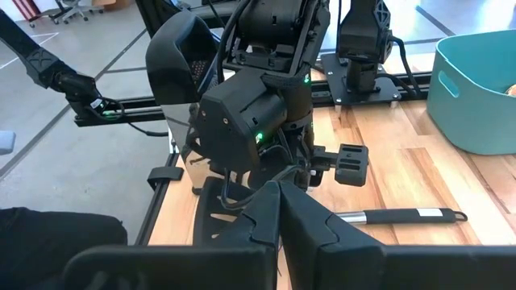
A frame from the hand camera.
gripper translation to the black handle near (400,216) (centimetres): right: 17, then down: 14, then forward: 18
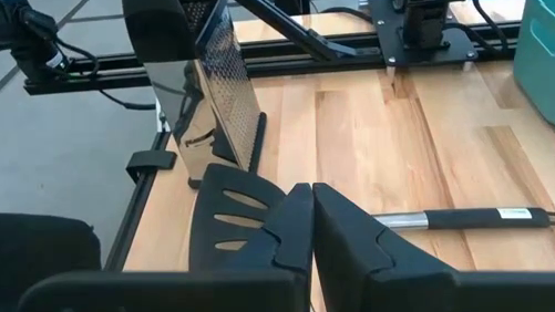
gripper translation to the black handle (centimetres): right: 21, then down: 13, then forward: 18
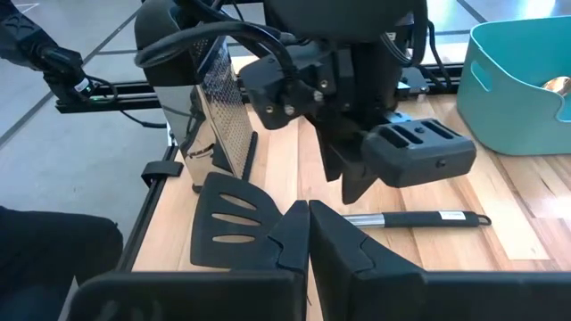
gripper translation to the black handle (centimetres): right: 18, then down: 12, then forward: 19
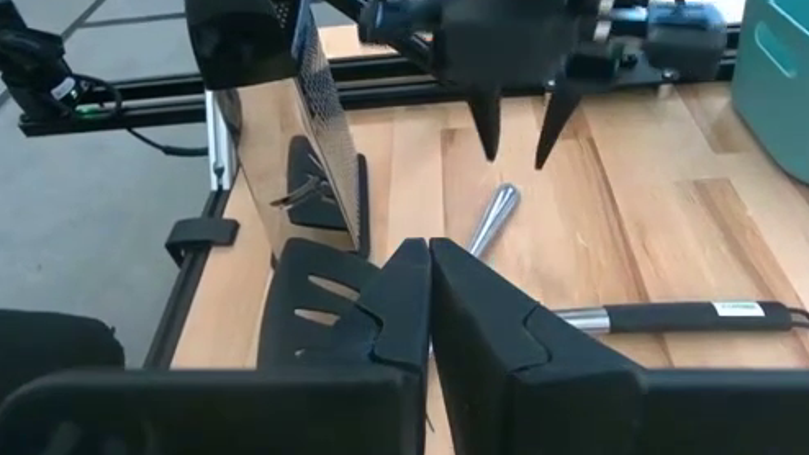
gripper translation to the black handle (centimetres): right: 21, then down: 14, then forward: 18
